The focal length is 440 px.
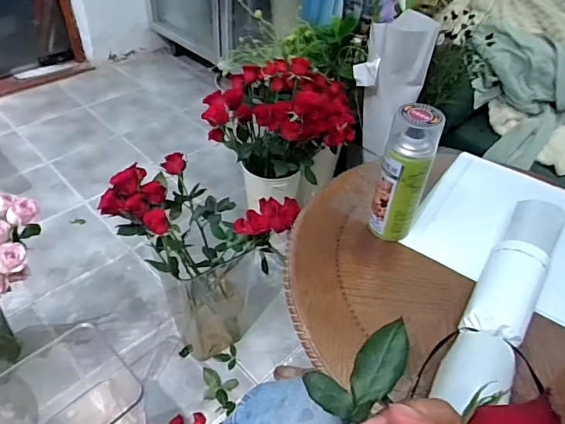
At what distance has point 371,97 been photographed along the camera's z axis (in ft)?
3.96

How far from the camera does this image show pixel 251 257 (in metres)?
1.27

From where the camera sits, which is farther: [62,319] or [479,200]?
[62,319]

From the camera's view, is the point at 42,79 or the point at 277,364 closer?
the point at 277,364

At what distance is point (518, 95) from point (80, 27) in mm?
2021

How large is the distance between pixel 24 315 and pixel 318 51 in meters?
1.14

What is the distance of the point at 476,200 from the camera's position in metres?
0.84

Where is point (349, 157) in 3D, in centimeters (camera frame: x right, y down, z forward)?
(21.4, -17.4, 140.9)

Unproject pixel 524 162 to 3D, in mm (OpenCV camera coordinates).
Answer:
(690, -142, 1259)

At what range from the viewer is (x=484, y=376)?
1.577ft

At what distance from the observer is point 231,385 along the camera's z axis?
1078 mm

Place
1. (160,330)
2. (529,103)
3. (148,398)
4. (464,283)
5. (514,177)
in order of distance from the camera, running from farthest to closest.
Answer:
(529,103), (160,330), (148,398), (514,177), (464,283)

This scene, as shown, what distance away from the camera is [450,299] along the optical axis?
0.59m

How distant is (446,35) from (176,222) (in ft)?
2.98

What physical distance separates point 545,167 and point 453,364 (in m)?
0.91

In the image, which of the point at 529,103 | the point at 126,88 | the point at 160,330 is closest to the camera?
the point at 160,330

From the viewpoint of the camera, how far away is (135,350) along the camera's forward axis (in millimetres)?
1160

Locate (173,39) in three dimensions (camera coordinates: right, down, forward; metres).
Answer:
(-0.603, -0.960, 2.448)

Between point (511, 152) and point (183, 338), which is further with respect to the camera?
point (511, 152)

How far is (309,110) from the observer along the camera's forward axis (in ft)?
3.59

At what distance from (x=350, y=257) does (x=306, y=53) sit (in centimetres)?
89.7

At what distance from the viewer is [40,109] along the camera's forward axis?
203.4 centimetres

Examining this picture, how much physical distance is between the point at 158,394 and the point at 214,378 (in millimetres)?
139
